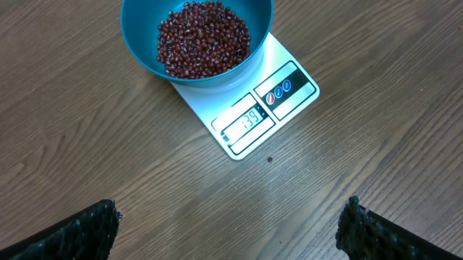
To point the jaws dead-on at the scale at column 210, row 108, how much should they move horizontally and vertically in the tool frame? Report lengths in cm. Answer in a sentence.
The in-plane displacement from the gripper axis to the scale at column 210, row 108 amounts to 2.8 centimetres left and 3.8 centimetres down.
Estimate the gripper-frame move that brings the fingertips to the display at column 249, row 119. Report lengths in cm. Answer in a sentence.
Shift 2.3 centimetres right, 5.0 centimetres down and 21.3 centimetres forward.
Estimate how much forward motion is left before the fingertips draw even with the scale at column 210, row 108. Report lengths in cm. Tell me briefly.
Estimated 22.1 centimetres.
